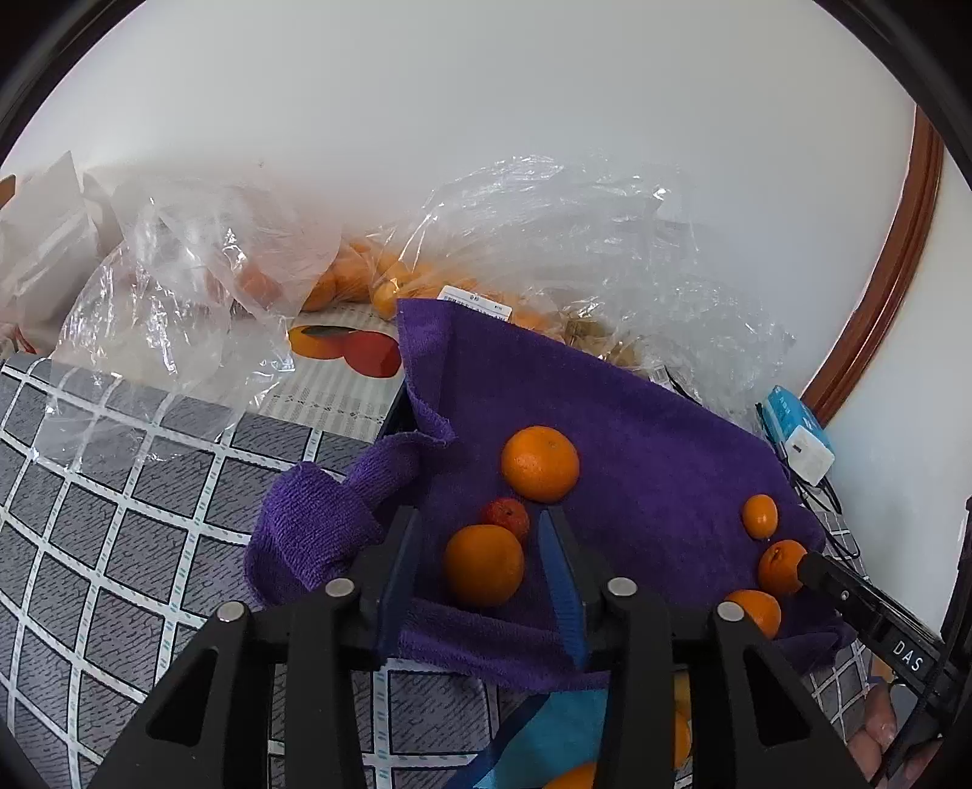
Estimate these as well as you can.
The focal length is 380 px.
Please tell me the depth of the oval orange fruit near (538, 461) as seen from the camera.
Around 18 centimeters.
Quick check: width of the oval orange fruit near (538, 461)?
4 centimeters
